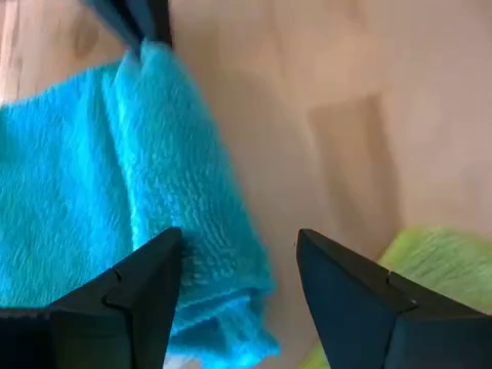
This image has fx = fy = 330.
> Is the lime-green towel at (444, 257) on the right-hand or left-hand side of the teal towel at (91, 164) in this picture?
right
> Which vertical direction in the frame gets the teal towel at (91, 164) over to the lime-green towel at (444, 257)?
down
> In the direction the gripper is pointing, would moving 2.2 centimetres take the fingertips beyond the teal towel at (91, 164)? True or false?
false
